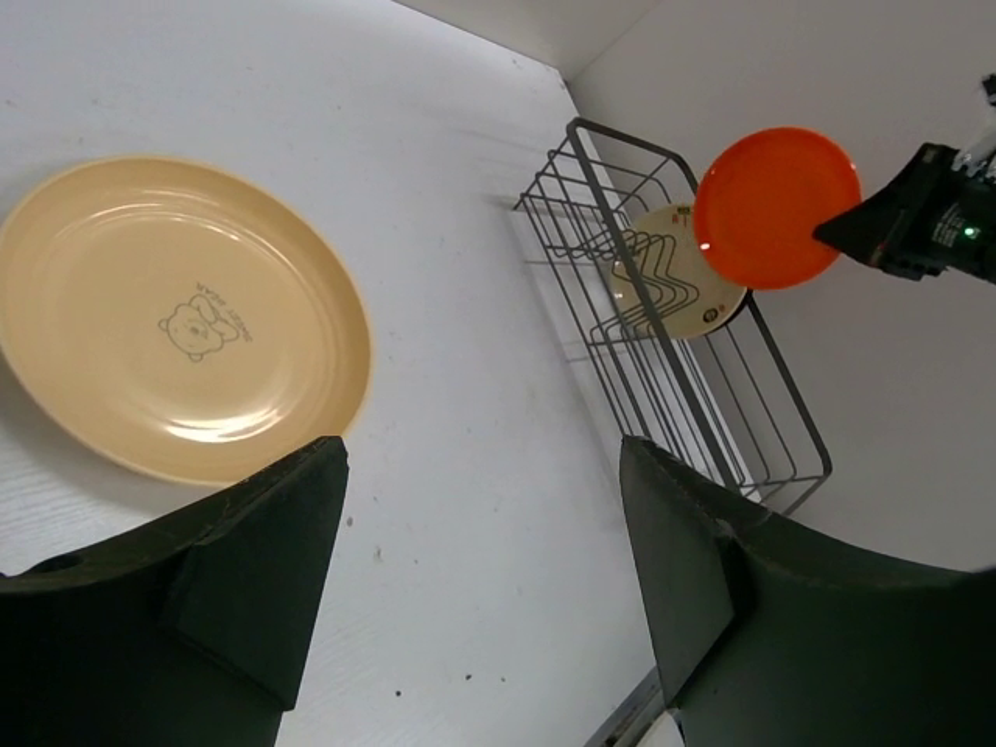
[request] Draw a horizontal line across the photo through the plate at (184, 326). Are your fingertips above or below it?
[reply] The fingertips appear below the plate at (184, 326) in the photo.
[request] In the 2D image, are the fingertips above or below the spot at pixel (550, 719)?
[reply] In the 2D image, the fingertips are above the spot at pixel (550, 719).
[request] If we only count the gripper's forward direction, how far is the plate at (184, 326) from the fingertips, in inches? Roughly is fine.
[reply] About 6 in, forward only.
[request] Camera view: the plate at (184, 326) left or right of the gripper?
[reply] Left, no doubt.
